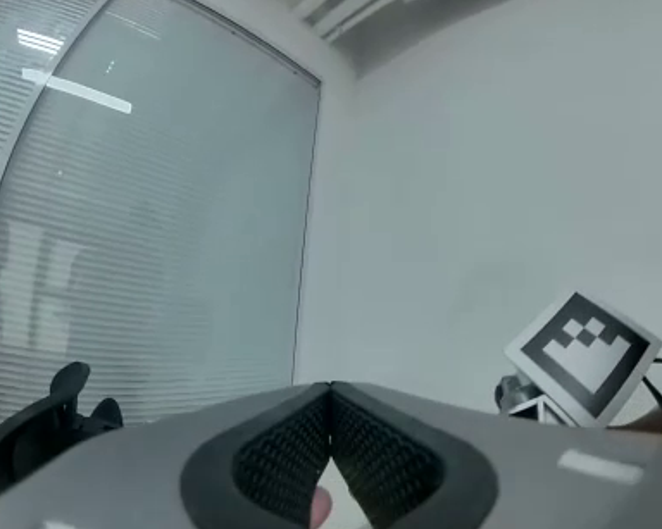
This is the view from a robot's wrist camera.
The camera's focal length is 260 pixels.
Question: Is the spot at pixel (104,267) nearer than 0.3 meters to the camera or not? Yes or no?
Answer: No.

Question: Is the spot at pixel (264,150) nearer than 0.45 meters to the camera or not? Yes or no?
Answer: No.

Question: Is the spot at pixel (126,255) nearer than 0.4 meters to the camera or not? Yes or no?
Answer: No.

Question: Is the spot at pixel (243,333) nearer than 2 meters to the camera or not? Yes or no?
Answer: Yes.

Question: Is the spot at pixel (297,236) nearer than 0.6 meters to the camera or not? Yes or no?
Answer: No.

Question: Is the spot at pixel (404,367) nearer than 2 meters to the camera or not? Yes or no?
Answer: Yes.

